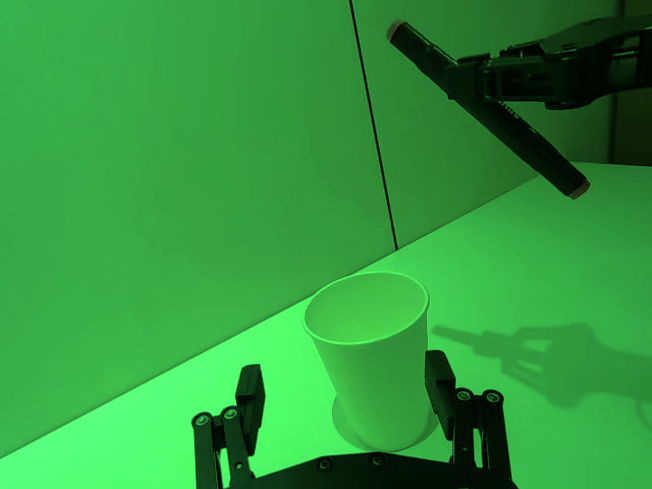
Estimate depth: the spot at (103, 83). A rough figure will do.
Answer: around 35 cm
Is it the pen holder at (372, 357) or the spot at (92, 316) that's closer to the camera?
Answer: the pen holder at (372, 357)
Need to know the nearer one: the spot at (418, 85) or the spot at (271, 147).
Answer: the spot at (271, 147)
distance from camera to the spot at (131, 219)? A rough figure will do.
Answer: around 39 cm
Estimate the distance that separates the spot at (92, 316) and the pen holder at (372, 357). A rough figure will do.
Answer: around 30 cm
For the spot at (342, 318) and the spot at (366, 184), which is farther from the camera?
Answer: the spot at (366, 184)
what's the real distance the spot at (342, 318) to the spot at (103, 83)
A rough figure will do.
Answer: around 29 cm
